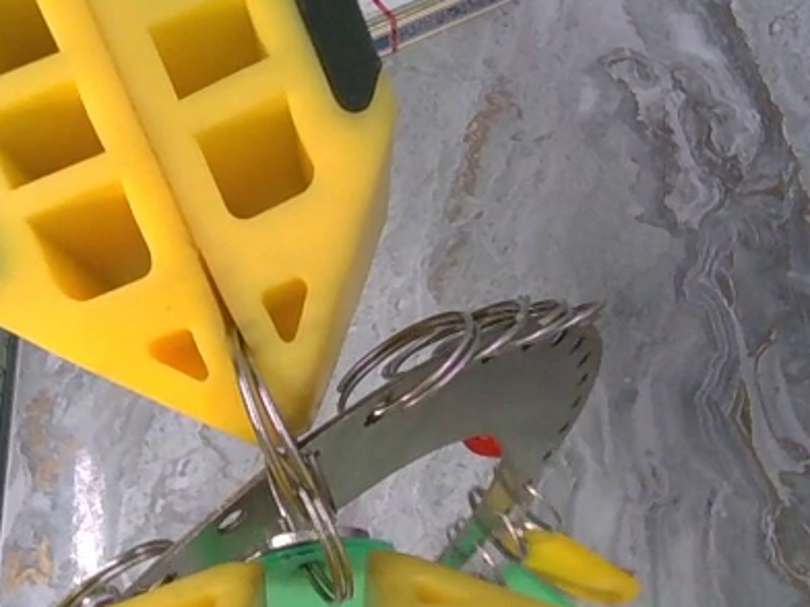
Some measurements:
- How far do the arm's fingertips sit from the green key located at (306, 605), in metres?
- Distance is 0.018 m.
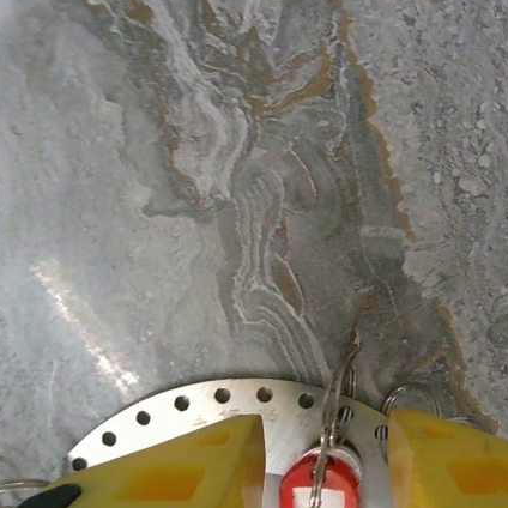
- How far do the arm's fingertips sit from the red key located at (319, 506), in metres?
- Distance is 0.044 m.
